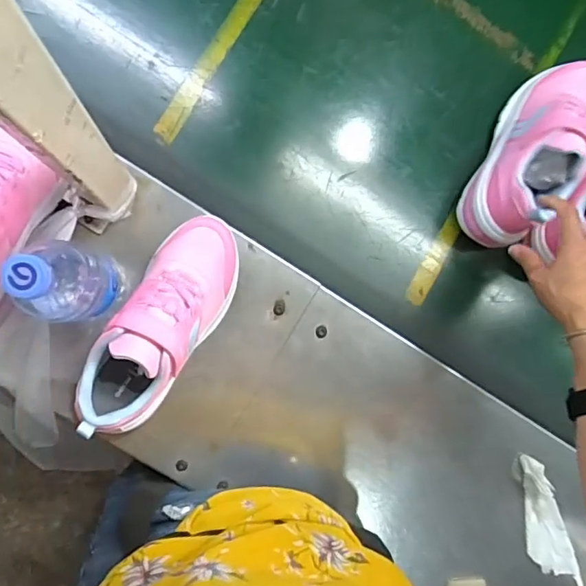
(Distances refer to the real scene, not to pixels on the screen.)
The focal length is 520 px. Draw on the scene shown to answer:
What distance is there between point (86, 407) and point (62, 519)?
42.19 inches

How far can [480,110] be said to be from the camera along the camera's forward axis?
67.3 centimetres

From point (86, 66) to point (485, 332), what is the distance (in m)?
0.64

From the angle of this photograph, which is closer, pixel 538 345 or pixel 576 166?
pixel 576 166

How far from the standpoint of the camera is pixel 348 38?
643 mm

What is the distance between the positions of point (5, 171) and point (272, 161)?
0.960 ft

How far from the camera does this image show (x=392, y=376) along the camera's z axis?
643mm

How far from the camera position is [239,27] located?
24.55 inches

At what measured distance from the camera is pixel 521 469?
66.9 centimetres

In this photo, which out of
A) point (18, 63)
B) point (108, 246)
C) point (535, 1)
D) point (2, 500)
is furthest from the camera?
point (2, 500)

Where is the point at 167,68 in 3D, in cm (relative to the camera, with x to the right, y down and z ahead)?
(-14.8, -26.5, 61.0)

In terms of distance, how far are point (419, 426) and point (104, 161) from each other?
0.47 meters

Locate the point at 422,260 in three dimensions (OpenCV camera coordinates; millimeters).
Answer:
(163, -42, 661)

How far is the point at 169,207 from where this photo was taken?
582 mm

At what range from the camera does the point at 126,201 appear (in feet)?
1.80

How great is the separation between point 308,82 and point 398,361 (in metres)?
0.36

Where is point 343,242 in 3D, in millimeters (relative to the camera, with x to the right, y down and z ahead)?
(63, -64, 657)

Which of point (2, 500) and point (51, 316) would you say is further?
point (2, 500)

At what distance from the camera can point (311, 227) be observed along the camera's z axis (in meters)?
0.65

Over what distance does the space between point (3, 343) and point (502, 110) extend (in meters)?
0.65

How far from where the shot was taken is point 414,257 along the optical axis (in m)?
0.66

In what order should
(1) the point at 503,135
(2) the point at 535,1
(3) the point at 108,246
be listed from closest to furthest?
(3) the point at 108,246 → (1) the point at 503,135 → (2) the point at 535,1
